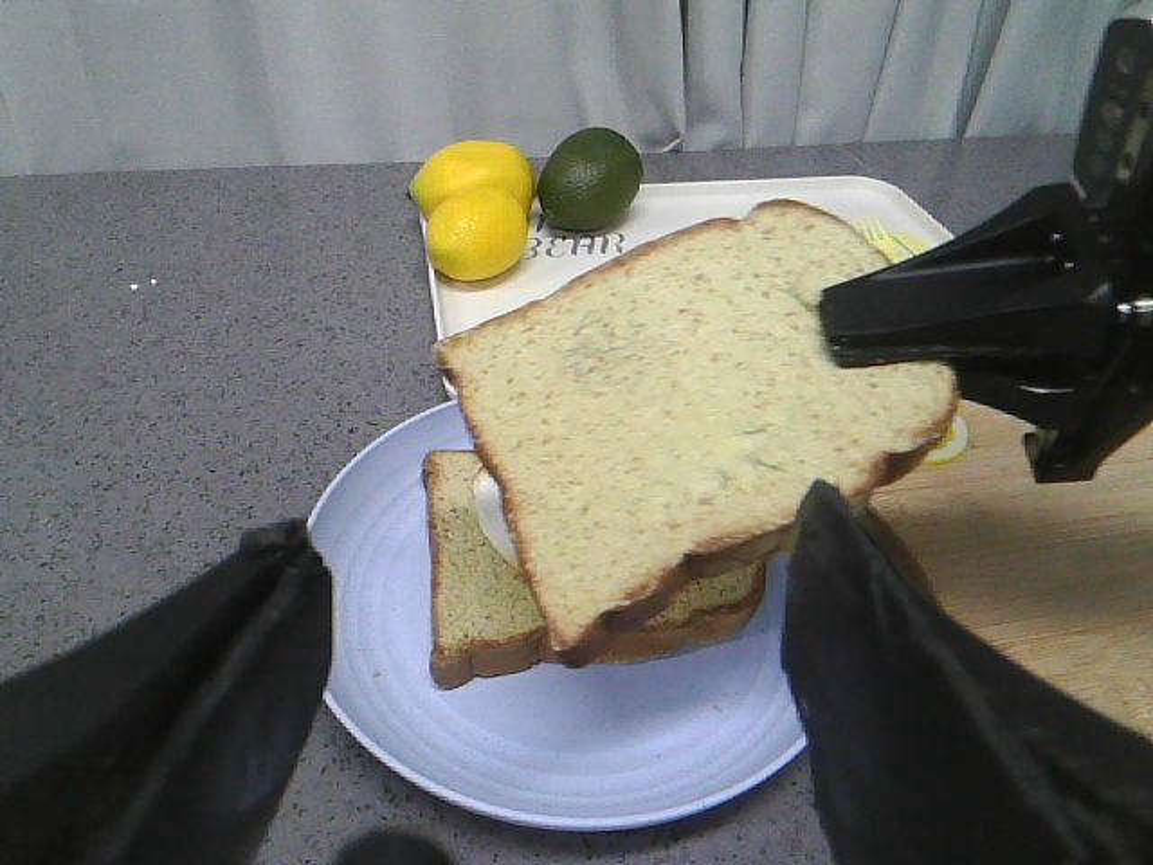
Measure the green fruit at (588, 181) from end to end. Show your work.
Actual size ≈ 7.6 cm
Edge pixels: (564, 230), (614, 132)
Apparent size = √((614 − 564)² + (230 − 132)²) = 110 px
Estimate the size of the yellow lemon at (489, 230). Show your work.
Actual size ≈ 6.7 cm
Edge pixels: (429, 251), (526, 218)
Apparent size = √((526 − 429)² + (251 − 218)²) = 102 px
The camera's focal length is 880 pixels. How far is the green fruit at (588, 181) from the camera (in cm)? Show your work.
Distance from the camera = focal length × actual size / apparent size = 880 × 7.6 / 110 = 60.8 cm
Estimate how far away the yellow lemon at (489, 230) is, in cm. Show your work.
Distance from the camera = focal length × actual size / apparent size = 880 × 6.7 / 102 = 57.8 cm
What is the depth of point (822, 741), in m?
0.101
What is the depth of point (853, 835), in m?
0.093
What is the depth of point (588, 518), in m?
0.250
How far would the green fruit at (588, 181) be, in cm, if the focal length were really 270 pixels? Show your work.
Distance from the camera = focal length × actual size / apparent size = 270 × 7.6 / 110 = 18.7 cm
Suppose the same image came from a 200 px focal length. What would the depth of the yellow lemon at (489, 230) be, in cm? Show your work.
Distance from the camera = focal length × actual size / apparent size = 200 × 6.7 / 102 = 13.1 cm
